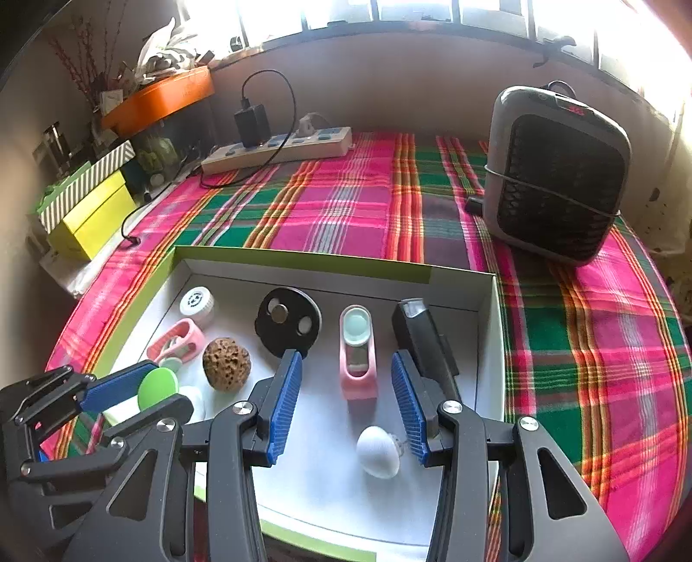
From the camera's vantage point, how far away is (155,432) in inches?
2.32

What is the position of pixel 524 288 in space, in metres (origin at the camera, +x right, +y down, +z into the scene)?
(0.134, -0.001, 0.166)

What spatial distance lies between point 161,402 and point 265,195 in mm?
257

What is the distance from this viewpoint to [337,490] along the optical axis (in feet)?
0.34

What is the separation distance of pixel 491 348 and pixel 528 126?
0.14 metres

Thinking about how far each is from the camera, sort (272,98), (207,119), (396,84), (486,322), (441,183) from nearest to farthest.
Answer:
(486,322), (441,183), (396,84), (272,98), (207,119)

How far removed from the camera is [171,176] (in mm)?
434

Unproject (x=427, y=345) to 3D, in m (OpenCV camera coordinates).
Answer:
(0.040, 0.026, 0.121)

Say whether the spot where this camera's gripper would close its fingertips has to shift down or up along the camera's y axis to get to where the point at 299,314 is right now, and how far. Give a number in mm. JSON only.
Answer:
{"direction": "up", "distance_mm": 23}

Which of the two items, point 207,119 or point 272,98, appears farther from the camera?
point 207,119

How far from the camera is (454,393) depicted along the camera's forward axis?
0.10 m

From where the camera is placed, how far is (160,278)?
182 mm

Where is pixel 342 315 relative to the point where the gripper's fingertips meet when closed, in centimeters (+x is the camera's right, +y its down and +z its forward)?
(-0.2, -2.2, 1.7)

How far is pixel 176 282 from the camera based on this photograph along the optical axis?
0.20m

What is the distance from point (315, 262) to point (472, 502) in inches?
5.80

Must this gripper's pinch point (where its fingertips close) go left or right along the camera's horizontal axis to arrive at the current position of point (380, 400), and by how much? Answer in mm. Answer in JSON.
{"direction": "right", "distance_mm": 19}

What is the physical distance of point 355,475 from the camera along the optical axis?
0.355 ft

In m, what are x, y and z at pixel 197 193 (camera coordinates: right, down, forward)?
(-0.226, -0.149, 0.349)

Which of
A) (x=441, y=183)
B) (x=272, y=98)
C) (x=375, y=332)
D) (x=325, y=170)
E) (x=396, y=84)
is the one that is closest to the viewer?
(x=375, y=332)

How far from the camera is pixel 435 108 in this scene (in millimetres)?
367

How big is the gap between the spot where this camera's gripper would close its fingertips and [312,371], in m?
0.03

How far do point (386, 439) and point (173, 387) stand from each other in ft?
0.37

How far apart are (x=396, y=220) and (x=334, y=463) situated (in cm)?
19.7

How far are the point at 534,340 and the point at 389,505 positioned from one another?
132 mm

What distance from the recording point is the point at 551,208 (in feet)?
0.47

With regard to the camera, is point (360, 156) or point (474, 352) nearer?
point (474, 352)

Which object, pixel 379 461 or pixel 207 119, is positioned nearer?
pixel 379 461
